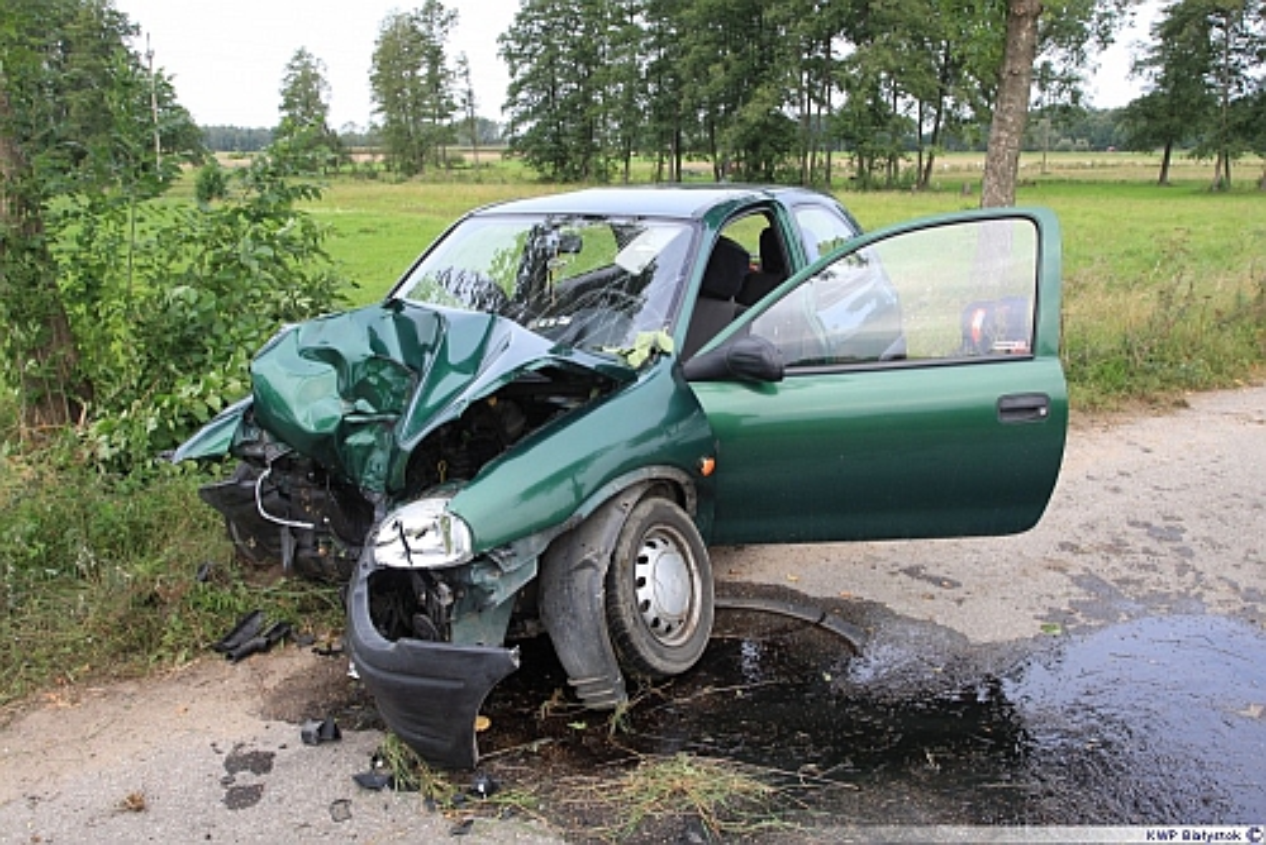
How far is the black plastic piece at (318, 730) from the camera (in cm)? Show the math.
Endpoints: (300, 736), (339, 727)
True size ≈ 14.6 cm
Size in the image = √((339 − 300)² + (736 − 727)²) = 40 px
Focal length ≈ 1020 px
Depth = focal length × true size / size in the image = 1020 × 14.6 / 40 = 372.3 cm
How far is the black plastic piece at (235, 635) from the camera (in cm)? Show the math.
Endpoints: (216, 652), (262, 611)
True size ≈ 27.0 cm
Size in the image = √((262 − 216)² + (652 − 611)²) = 62 px
Depth = focal length × true size / size in the image = 1020 × 27.0 / 62 = 444.2 cm
